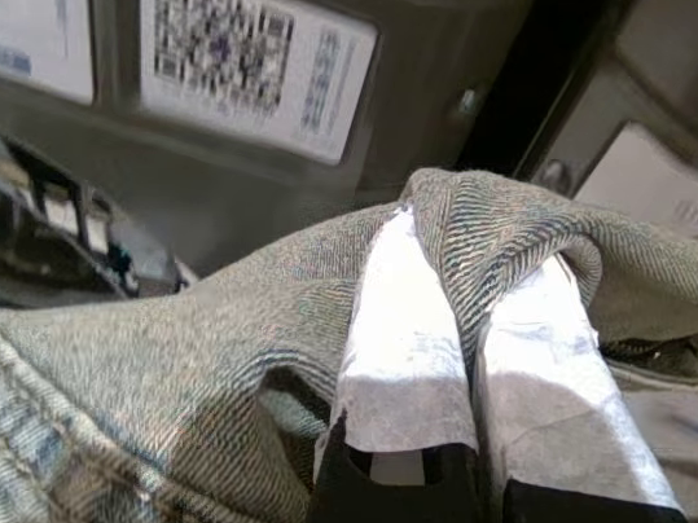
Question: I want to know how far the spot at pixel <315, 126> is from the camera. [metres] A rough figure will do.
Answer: About 0.40 m

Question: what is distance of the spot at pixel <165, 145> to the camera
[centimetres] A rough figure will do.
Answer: About 44 cm

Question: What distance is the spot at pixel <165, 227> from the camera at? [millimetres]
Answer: About 505 mm

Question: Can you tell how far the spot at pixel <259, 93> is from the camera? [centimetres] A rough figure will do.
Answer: About 39 cm

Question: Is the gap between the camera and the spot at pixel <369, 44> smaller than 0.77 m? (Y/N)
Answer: Y

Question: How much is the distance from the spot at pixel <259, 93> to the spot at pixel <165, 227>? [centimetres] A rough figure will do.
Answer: About 14 cm

